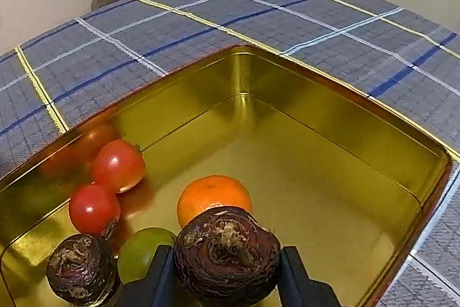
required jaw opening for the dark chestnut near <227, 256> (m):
0.034
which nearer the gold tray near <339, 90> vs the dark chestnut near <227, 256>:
dark chestnut
